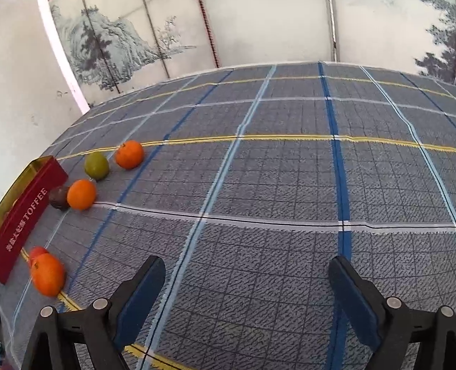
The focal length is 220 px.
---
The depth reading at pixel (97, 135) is 41.1cm.
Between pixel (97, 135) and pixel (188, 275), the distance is 42.0cm.
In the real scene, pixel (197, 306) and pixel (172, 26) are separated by 119.2cm, point to point.
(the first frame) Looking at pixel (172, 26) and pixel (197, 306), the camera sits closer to pixel (197, 306).
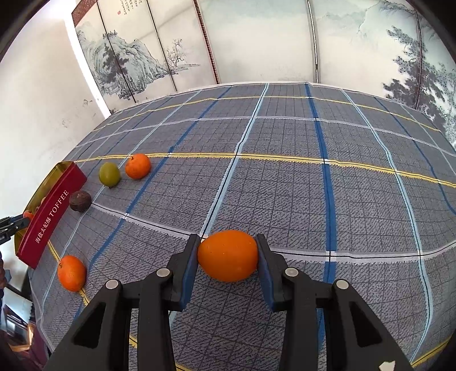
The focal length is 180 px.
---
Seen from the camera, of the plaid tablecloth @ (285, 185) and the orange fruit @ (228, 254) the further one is the plaid tablecloth.
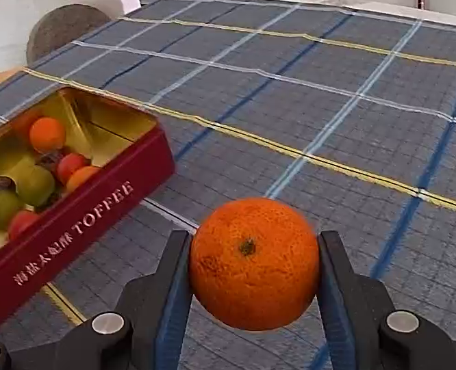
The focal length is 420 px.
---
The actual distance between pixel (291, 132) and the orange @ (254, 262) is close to 29.5cm.
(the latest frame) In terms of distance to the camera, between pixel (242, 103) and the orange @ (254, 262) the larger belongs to pixel (242, 103).
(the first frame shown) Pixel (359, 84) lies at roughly 29.6cm from the camera.
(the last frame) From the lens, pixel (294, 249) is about 10.4cm away.
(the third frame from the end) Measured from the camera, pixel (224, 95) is 35.3cm away.
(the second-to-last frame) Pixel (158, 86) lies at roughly 110.0cm from the camera.
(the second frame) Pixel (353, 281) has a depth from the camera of 9.1cm.
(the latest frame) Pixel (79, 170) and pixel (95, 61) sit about 32.7cm from each other.
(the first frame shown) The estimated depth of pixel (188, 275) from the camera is 13.3cm.
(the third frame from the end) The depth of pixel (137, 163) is 24.9cm.
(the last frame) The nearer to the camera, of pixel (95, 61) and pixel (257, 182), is pixel (257, 182).
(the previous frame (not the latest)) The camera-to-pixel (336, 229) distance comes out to 12.1cm.
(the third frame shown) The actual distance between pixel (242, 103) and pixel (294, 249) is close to 34.8cm.
